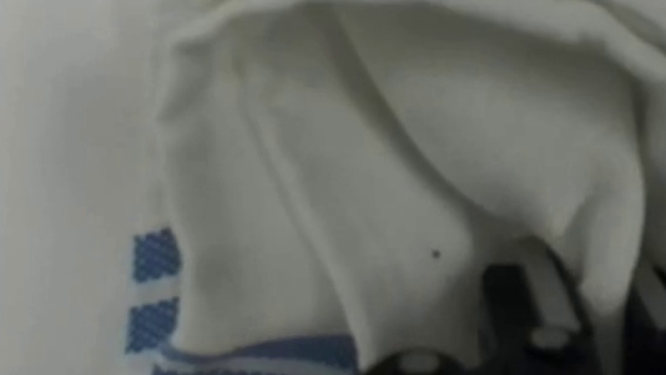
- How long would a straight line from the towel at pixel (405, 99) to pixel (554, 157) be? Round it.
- 1 inch
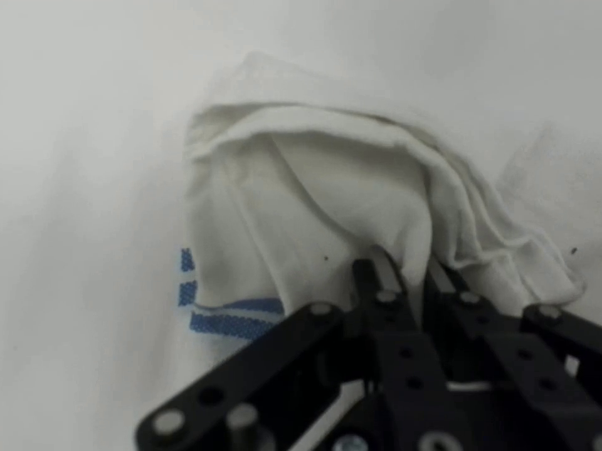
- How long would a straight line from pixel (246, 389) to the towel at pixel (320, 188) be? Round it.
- 4 inches
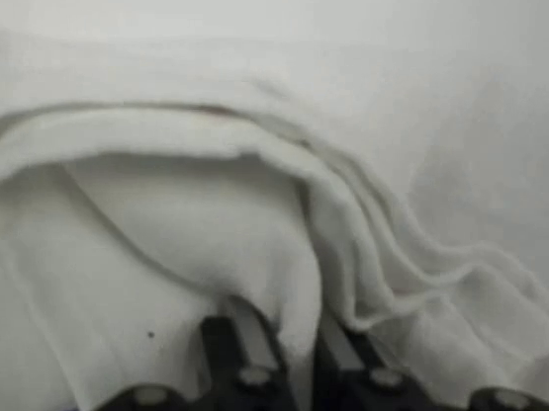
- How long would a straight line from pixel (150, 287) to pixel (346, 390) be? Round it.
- 2 inches
